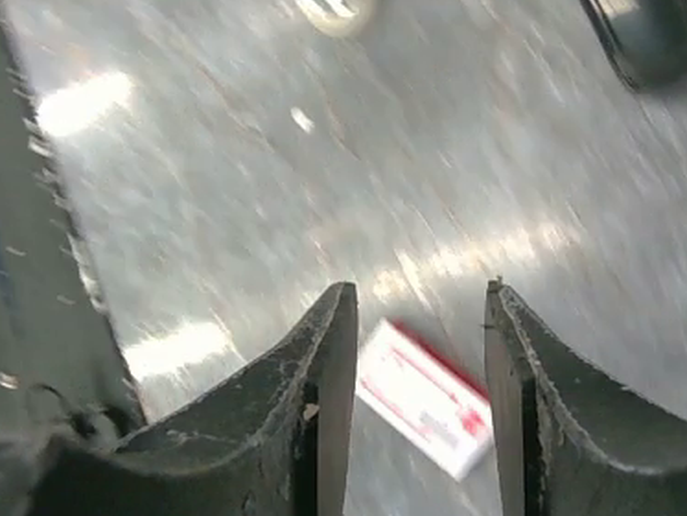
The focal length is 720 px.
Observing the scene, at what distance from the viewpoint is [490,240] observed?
0.318 m

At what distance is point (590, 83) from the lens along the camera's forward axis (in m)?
0.286

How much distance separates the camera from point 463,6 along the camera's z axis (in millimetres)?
301

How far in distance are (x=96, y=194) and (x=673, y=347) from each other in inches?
11.84

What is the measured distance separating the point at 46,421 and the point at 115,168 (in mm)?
160

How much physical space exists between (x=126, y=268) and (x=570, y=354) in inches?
13.13

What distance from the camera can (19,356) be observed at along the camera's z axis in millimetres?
446

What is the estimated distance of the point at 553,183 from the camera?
30.1 centimetres

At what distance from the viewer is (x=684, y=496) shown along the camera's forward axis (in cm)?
4.9

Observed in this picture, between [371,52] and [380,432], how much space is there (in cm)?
18.3

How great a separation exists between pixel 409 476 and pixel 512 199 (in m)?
0.148

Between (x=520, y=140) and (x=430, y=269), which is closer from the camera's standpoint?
(x=520, y=140)

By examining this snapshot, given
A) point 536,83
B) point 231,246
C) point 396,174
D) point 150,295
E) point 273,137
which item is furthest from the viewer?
point 150,295

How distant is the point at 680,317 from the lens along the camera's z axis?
0.291m

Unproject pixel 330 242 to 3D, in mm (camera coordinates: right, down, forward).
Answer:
(-5, -8, 351)

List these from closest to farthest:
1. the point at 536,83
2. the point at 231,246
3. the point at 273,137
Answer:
the point at 536,83 → the point at 273,137 → the point at 231,246

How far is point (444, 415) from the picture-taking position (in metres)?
0.334

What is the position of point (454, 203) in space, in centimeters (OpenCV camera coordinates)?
(5.0, -2.5, 32.1)

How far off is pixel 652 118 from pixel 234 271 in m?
0.215

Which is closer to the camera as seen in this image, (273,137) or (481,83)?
(481,83)

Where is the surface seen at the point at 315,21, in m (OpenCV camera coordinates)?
(-0.012, -0.108, 0.327)

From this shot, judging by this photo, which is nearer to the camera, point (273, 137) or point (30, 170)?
point (273, 137)

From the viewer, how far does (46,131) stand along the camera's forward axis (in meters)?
0.407
